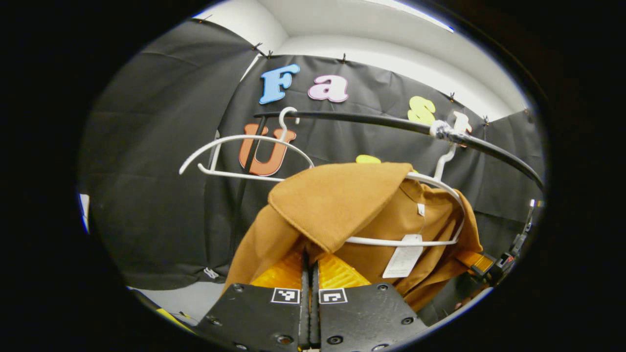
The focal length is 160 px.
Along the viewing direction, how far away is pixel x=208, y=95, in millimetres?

Roughly 612 mm.

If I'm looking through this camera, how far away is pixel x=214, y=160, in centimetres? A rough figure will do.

Roughly 22 cm.

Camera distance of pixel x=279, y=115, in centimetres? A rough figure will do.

Roughly 34 cm.

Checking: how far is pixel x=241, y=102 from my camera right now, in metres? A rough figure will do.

Roughly 0.77 m.

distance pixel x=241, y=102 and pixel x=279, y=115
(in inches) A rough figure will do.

Roughly 26 in.

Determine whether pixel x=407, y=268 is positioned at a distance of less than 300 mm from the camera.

Yes.

